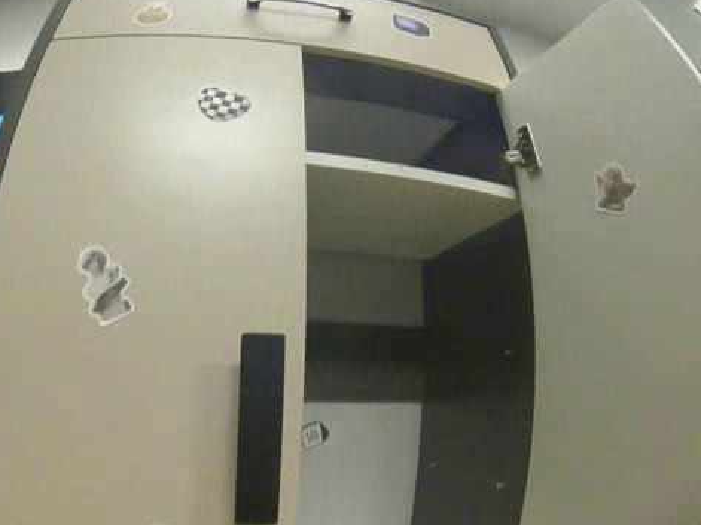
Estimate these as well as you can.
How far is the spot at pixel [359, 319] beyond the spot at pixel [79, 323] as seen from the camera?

364 millimeters.

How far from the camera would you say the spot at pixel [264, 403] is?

278 millimeters.

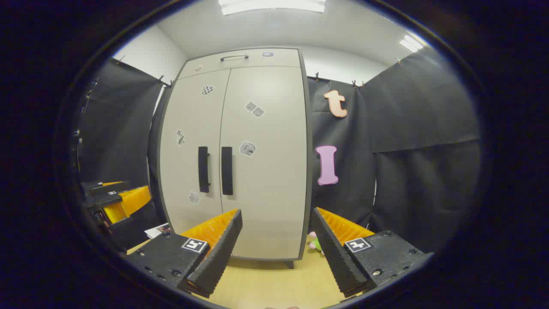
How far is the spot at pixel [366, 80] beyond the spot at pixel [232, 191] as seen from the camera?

614 millimeters.

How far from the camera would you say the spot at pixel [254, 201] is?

383 millimeters.

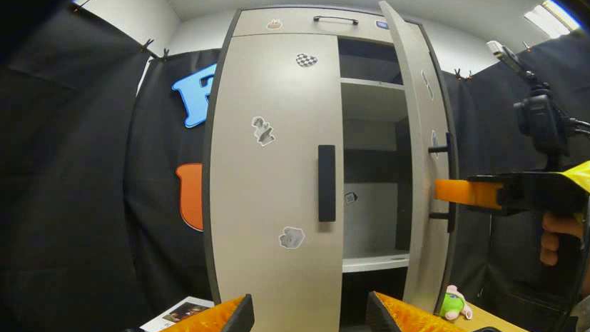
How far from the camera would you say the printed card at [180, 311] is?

443 millimeters.

